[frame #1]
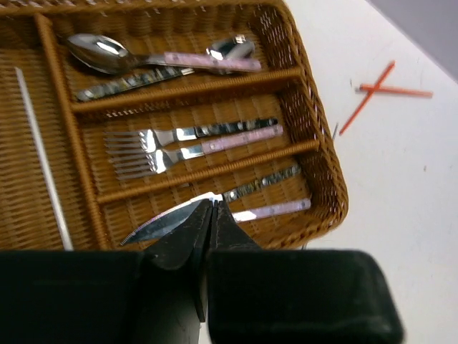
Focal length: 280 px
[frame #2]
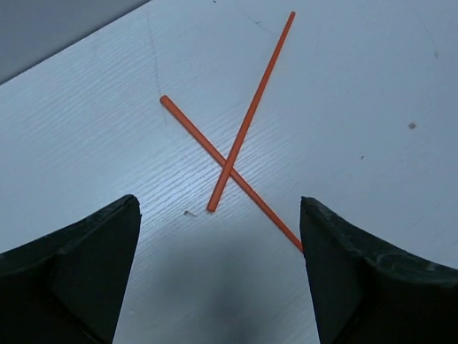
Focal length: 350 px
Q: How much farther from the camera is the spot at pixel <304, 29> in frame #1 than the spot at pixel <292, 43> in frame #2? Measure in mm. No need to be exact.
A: 126
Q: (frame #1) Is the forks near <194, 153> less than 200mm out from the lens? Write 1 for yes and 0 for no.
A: 0
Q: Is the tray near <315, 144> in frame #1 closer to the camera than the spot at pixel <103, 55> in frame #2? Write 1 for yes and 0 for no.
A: 0
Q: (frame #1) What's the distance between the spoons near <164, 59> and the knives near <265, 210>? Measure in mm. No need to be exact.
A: 211
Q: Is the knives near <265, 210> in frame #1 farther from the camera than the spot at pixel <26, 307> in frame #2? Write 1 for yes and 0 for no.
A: 1
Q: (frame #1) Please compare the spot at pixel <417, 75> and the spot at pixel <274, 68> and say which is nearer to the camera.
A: spot at pixel <274, 68>
